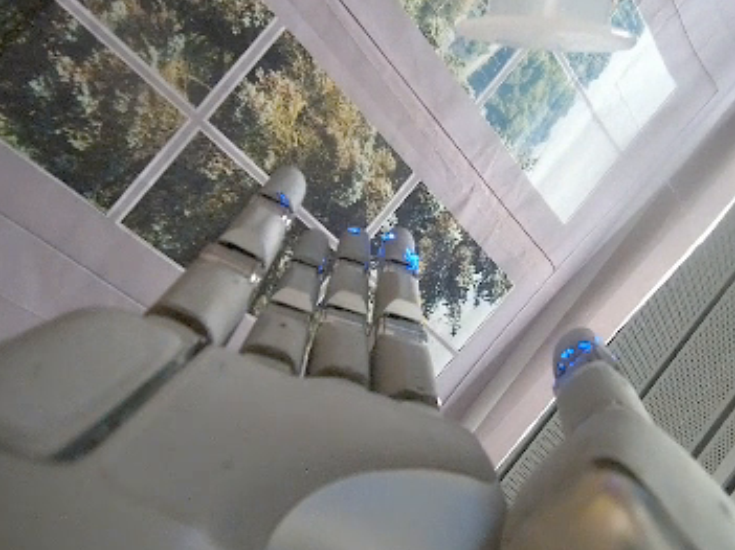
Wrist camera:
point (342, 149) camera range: 49.4 cm
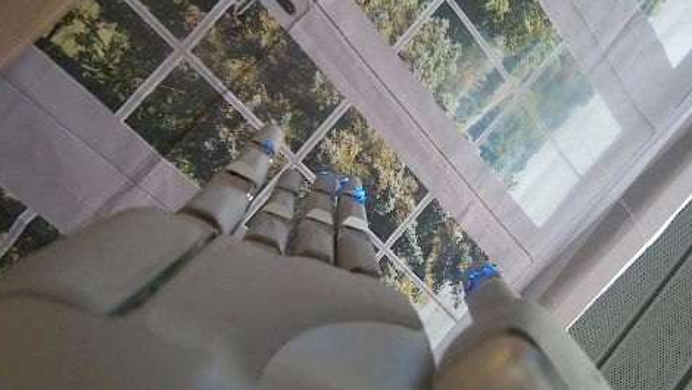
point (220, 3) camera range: 43.3 cm
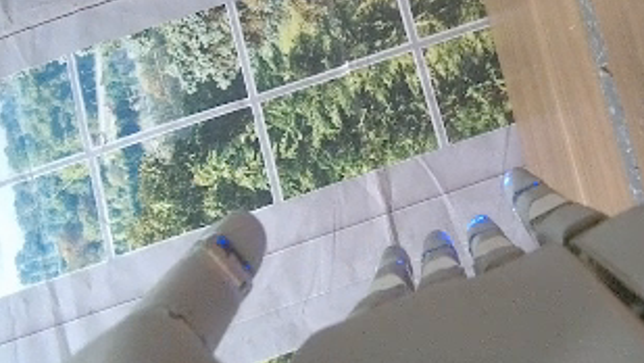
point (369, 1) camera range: 54.2 cm
